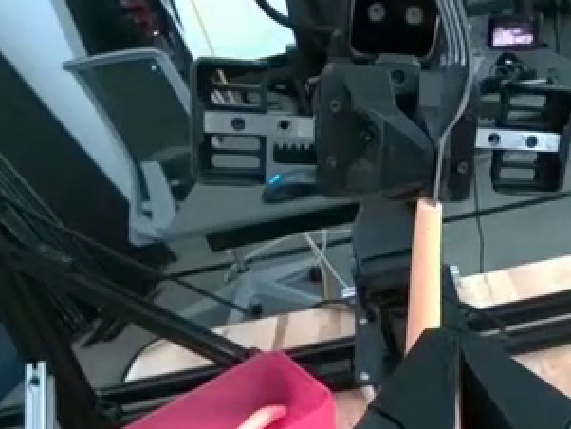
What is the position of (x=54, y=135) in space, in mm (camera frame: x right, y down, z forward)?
(-1058, -363, 3169)

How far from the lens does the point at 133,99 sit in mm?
2186

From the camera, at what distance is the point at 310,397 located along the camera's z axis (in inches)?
22.43

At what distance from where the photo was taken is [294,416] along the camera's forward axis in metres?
0.59

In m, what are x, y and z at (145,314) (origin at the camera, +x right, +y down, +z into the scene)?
(-0.133, 0.098, 0.633)

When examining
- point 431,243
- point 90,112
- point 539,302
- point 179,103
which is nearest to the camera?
point 431,243

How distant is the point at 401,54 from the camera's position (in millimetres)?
301

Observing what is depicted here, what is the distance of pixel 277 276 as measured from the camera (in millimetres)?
2804

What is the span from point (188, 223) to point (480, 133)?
33.98 inches

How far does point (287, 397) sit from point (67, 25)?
300.9 cm

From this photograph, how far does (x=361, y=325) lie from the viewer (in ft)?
2.30

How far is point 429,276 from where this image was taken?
20.4cm

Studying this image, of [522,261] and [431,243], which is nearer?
[431,243]

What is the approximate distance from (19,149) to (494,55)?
2.27 metres

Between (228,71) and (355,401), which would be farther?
(355,401)

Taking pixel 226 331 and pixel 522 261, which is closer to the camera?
pixel 226 331

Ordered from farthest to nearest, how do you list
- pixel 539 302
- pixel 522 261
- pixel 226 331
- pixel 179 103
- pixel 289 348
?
pixel 522 261 → pixel 179 103 → pixel 226 331 → pixel 289 348 → pixel 539 302

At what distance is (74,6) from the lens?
337.2 cm

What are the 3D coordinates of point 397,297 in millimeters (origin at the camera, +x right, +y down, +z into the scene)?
(114, 83, 607)

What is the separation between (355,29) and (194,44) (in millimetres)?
2700

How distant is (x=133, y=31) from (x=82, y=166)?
0.81 m

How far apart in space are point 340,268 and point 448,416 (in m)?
2.74

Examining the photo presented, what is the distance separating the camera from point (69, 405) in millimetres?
680
